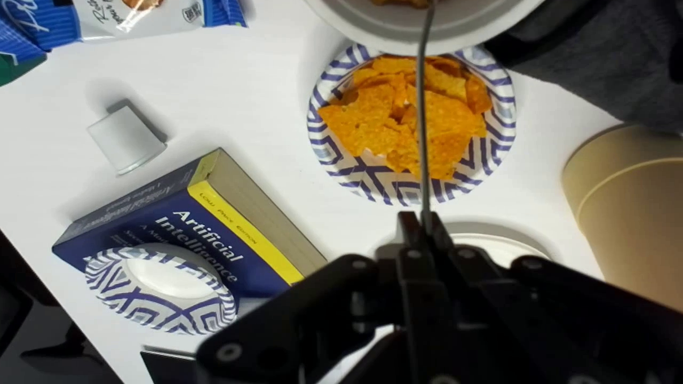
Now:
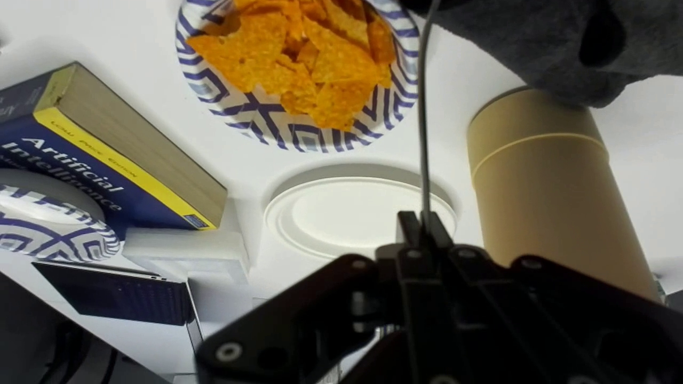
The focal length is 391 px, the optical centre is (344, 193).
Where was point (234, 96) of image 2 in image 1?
[347, 160]
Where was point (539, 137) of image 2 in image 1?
[643, 165]
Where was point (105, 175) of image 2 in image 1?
[230, 243]
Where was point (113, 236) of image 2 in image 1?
[232, 301]
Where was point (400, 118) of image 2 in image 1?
[498, 162]
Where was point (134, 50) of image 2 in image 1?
[265, 132]
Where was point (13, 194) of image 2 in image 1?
[161, 259]
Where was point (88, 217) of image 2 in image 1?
[216, 281]
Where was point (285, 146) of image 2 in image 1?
[390, 201]
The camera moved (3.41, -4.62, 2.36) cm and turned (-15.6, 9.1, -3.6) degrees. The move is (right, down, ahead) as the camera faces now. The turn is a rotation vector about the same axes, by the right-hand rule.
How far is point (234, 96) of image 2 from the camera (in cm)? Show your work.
Same point in image 1: (347, 160)
Lens distortion: small
Corrected for the turn = (347, 160) rotated by (15.6, -9.1, 3.6) degrees = (288, 44)
Parallax in x = 288 - 234 = 54 px
Pixels from centre = 288 - 344 = -56 px
Depth = (focal length * move right - pixels from centre * move ahead) / parallax = (391 * 3.41 - (-56) * 2.36) / 54 = (1333.31 - (-132.16)) / 54 = 1465.47 / 54 = 27.1 cm
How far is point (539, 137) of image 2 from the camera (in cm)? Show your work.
Same point in image 1: (643, 165)
Lens distortion: small
Corrected for the turn = (643, 165) rotated by (15.6, -9.1, 3.6) degrees = (570, 78)
Parallax in y = 78 - 137 = -59 px
Pixels from centre = 78 - 193 = -115 px
Depth = (focal length * move down - pixels from centre * move ahead) / parallax = (391 * (-4.62) - (-115) * 2.36) / (-59) = (-1806.42 - (-271.4)) / (-59) = -1535.02 / (-59) = 26.0 cm
